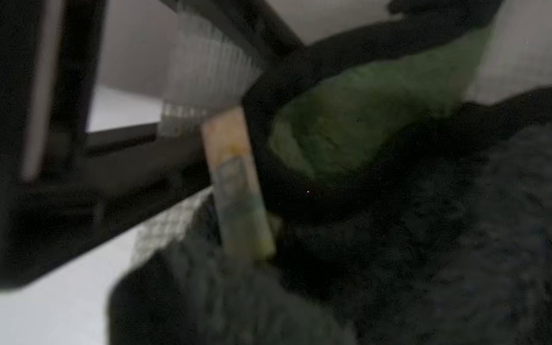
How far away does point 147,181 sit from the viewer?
0.081 meters

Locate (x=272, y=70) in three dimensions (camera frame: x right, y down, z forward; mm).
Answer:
(-1, -24, 103)

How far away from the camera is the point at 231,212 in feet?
0.301

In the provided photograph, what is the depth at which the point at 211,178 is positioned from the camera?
0.304 feet

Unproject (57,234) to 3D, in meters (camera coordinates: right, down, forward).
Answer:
(-0.035, 0.009, 0.067)

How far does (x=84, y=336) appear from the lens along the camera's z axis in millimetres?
132

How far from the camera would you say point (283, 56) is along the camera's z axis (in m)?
0.107

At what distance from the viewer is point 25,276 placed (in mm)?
62

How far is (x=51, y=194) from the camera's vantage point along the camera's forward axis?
64 mm

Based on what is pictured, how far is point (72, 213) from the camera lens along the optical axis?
6.9cm

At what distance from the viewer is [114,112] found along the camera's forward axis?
12.5 cm

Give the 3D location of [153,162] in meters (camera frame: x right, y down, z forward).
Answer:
(-0.025, -0.002, 0.084)
